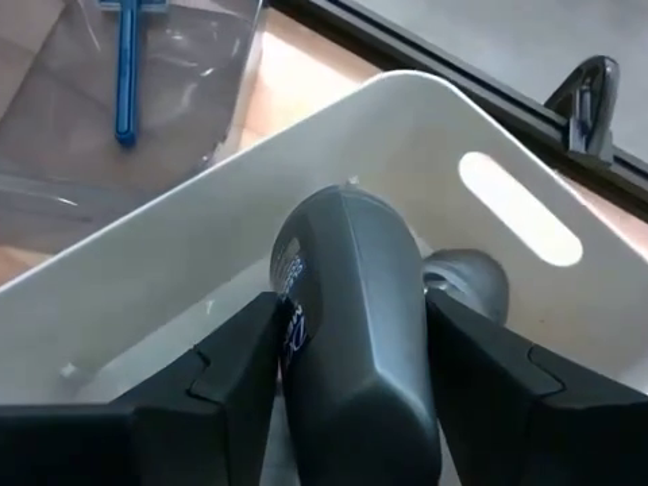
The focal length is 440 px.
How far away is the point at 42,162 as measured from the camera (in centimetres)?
21.9

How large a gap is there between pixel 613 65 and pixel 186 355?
28.6 cm

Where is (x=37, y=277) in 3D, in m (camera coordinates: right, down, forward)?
(-0.078, 0.009, 0.117)

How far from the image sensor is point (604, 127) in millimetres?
241

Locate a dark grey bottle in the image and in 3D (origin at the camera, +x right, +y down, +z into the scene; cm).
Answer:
[351, 324], at (0.4, 1.3, 6.9)

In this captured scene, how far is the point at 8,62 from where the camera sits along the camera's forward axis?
9.57 inches

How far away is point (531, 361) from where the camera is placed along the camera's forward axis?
70mm

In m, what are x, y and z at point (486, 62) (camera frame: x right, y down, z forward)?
(0.544, -0.604, 1.477)

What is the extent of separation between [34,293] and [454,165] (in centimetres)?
15.7

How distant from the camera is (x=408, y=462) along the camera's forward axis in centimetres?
6.2

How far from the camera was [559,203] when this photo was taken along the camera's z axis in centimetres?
16.2

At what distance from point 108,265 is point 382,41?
21.7 cm

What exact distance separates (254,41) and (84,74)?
9.9cm

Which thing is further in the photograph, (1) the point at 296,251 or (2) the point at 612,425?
(1) the point at 296,251

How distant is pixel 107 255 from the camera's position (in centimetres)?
13.0

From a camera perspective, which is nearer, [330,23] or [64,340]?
[64,340]

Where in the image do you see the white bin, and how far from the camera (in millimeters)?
(533, 289), 178 millimeters

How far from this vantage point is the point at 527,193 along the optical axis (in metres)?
0.186

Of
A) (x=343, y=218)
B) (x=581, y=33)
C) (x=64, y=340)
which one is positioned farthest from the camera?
(x=581, y=33)
